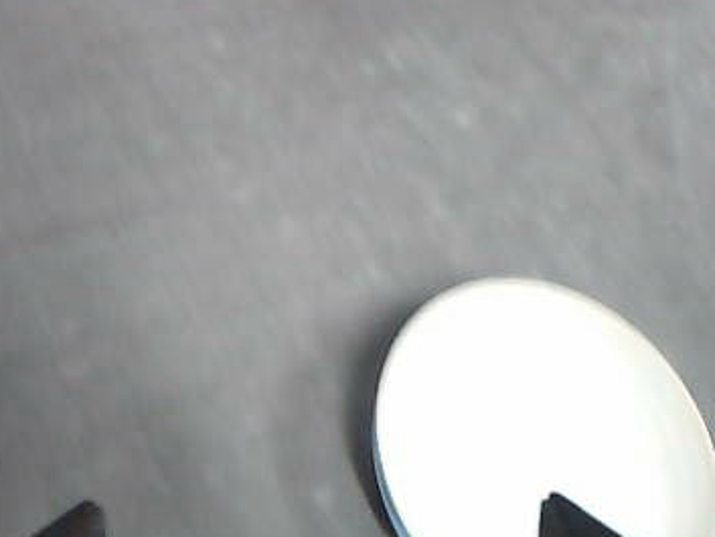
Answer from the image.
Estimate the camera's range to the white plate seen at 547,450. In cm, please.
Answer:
about 53.0 cm
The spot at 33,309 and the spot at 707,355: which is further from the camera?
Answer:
the spot at 707,355
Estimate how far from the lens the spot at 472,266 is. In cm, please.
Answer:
about 59.8 cm
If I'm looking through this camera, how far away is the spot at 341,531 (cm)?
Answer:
about 47.3 cm
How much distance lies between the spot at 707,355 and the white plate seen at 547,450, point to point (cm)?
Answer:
about 15.3 cm
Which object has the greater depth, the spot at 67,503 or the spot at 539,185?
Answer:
the spot at 539,185
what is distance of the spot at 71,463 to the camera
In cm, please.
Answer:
about 45.2 cm
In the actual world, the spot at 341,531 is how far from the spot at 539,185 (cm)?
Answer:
about 30.2 cm
